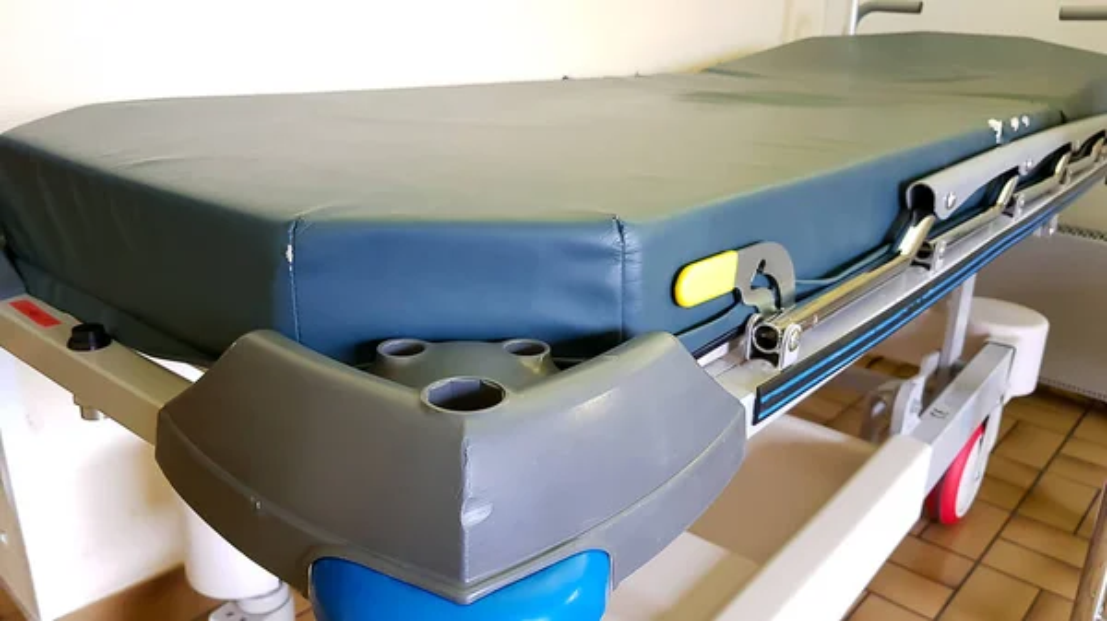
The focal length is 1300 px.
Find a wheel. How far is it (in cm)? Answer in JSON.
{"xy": [960, 481], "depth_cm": 211.7}
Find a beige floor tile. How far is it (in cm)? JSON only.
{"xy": [1034, 568], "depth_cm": 208.2}
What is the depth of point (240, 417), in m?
1.076
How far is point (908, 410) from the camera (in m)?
1.845
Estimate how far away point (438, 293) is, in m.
1.120
